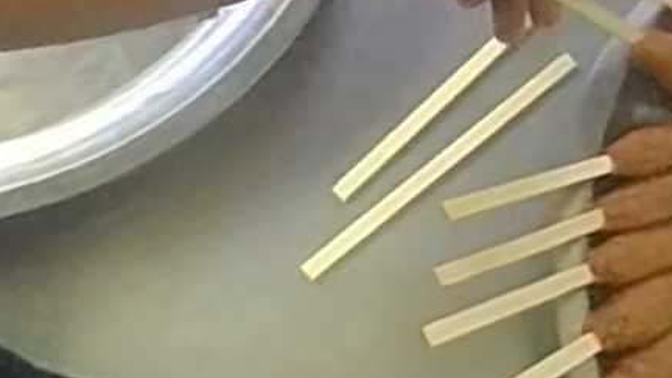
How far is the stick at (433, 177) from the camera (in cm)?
59.3
